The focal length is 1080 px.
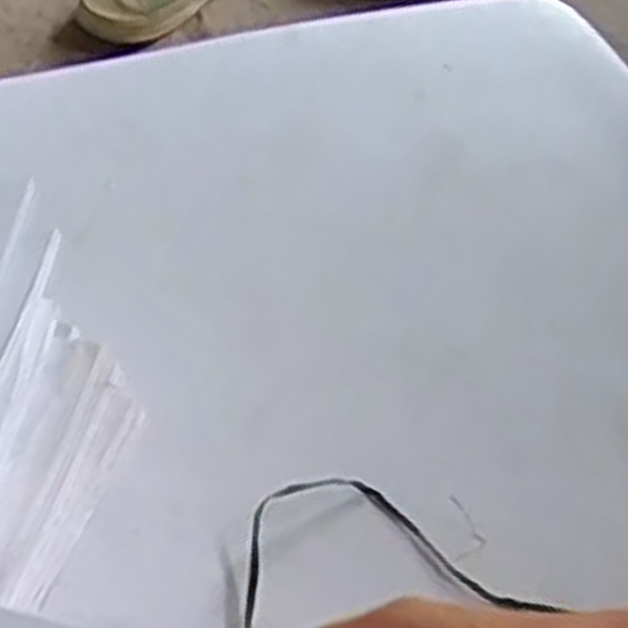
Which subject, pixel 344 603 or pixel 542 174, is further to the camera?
pixel 542 174

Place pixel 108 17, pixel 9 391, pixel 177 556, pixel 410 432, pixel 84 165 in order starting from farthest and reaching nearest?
pixel 108 17, pixel 84 165, pixel 410 432, pixel 177 556, pixel 9 391

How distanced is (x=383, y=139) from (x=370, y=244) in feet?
0.353

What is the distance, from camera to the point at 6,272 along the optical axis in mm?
581

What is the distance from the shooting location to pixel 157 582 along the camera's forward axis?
0.630 meters

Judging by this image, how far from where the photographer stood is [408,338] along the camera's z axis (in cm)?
76.1

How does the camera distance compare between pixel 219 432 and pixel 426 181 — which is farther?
pixel 426 181

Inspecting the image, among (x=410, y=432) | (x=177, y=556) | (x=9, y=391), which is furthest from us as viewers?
(x=410, y=432)

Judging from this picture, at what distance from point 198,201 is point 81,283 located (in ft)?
0.380

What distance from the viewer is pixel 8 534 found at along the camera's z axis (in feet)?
1.923

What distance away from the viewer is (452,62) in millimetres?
935

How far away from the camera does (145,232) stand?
800mm

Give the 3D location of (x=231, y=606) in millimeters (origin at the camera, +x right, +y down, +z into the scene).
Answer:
(-47, 165, 616)

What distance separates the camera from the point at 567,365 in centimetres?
74.7

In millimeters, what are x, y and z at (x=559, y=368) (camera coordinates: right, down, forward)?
(170, 38, 746)

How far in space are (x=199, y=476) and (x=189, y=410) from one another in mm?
53

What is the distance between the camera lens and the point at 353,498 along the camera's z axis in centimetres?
66.2

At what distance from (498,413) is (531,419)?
0.074 feet

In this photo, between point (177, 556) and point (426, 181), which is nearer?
point (177, 556)

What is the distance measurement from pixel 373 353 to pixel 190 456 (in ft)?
0.491

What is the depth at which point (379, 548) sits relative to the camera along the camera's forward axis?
0.643 m

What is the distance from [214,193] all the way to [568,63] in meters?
0.349

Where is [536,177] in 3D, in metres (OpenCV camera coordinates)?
(0.174, -0.107, 0.838)
